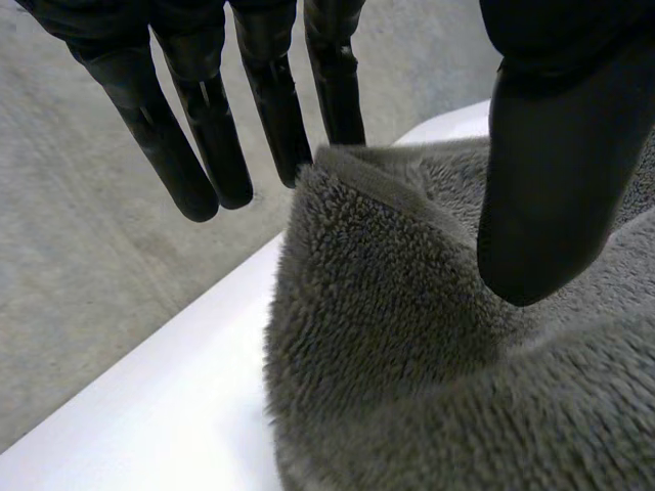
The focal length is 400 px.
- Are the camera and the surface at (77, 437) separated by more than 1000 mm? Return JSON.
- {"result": false}
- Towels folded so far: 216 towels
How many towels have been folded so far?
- So far, 216 towels have been folded.
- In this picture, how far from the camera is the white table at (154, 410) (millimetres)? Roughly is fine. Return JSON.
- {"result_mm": 384}
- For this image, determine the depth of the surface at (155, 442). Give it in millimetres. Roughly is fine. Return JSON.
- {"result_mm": 338}
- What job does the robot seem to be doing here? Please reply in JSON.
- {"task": "handling a cloth, possibly to grasp or fold it", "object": "fuzzy grey-brown cloth", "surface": "white tabletop"}
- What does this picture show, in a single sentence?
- Black robotic fingers hover around a fuzzy grey-brown cloth resting on a white surface above a grey floor.
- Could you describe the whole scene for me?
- A black robotic hand with several fingers reaches in from the top of the view, over a fluffy grey-brown cloth. The cloth lies on a smooth white surface with a straight edge. Beyond that edge is a plain grey floor that looks like concrete.
